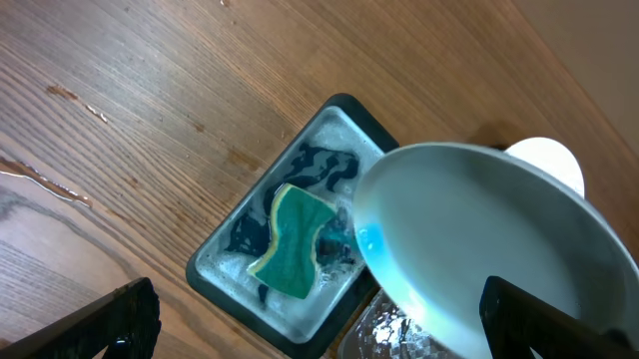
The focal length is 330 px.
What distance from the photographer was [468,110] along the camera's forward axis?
1.555 feet

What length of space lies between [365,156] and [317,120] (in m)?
0.078

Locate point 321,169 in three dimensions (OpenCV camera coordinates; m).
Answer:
(0.002, -0.014, 0.399)

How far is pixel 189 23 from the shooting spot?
1.166 feet

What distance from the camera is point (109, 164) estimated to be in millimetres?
333

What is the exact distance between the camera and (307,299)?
392mm

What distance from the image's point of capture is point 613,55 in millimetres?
571

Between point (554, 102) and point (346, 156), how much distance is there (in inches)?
15.20

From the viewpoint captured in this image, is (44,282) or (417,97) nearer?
(44,282)

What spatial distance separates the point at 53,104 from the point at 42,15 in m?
0.086

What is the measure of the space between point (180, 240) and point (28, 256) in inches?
5.41

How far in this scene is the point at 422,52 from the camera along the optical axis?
450 millimetres

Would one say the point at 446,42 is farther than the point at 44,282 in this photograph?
Yes

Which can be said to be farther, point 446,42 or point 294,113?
point 446,42

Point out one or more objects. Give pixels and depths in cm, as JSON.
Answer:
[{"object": "green sponge", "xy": [295, 239], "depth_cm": 38.5}]

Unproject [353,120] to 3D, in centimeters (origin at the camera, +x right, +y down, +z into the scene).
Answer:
(4.2, -7.6, 40.9)

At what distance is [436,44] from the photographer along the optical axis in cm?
45.8

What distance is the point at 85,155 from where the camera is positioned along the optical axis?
326mm
